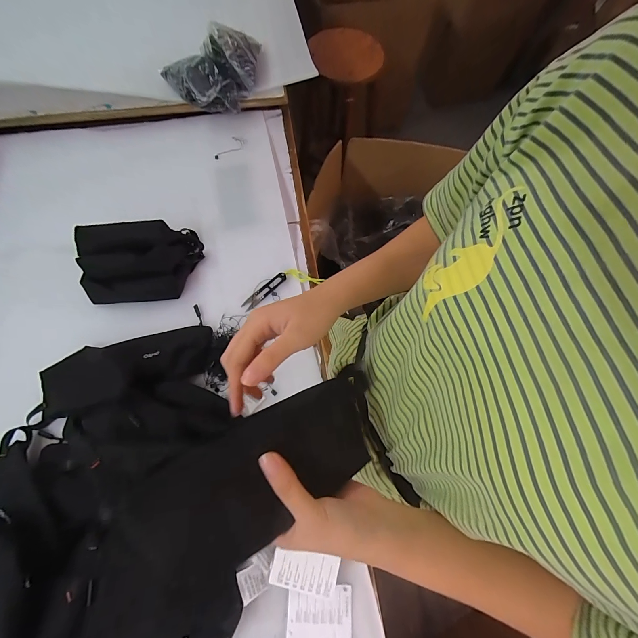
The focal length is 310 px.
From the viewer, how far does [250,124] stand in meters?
0.72

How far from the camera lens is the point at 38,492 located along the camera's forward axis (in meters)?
0.46

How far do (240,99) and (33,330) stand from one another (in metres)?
0.64

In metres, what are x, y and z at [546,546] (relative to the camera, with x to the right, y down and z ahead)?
(0.123, 0.124, 0.169)

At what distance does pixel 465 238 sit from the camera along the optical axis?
0.23m

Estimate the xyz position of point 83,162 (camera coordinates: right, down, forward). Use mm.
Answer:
(-513, -341, 680)

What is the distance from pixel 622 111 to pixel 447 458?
230mm

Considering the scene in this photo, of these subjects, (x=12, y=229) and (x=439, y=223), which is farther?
(x=12, y=229)

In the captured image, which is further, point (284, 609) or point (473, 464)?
point (284, 609)

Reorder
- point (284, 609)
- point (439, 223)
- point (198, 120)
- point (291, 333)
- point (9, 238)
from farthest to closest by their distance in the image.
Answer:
1. point (198, 120)
2. point (9, 238)
3. point (284, 609)
4. point (439, 223)
5. point (291, 333)

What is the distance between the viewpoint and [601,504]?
14.9 cm

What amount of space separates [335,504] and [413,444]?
0.287ft

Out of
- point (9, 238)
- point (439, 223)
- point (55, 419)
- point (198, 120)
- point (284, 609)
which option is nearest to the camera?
point (439, 223)

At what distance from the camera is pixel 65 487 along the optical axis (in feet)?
1.36

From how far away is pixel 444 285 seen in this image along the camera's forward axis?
0.750ft

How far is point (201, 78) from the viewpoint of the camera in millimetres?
655

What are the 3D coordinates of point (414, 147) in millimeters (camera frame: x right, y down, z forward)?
(306, -549, 1001)

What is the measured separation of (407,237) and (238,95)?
1.971ft

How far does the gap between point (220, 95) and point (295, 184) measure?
25.4 centimetres

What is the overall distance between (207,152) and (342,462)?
2.273 feet

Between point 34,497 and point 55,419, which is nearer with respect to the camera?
point 34,497

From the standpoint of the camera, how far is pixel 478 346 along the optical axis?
21.0 centimetres

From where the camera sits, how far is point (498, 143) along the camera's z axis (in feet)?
0.78
